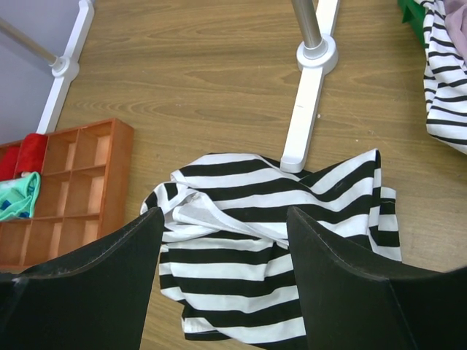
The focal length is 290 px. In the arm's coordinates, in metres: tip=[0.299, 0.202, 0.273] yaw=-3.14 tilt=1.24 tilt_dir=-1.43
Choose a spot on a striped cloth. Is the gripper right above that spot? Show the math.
Striped cloth: pixel (226, 267)
Where the gripper would land: (306, 251)
Error right in the picture ≈ -0.093 m
Error up in the picture ≈ -0.020 m
Picture right, in the arm's axes = (cos(yaw), sin(yaw)) = (cos(-3.14), sin(-3.14)) = (-1.000, -0.002)
Picture up, in the arm's axes = (-sin(yaw), cos(yaw)) = (0.002, -1.000)
Move = error right * picture right + error up * picture up = -0.093 * (-1.000, -0.002) + (-0.020) * (0.002, -1.000) = (0.093, 0.020) m
New position = tip + move = (0.299, 0.202) + (0.093, 0.020) = (0.392, 0.222) m
Length of the move = sqrt(0.093^2 + 0.020^2) = 0.095 m
Lined up (within 0.02 m)? 0.095 >= 0.02, so no
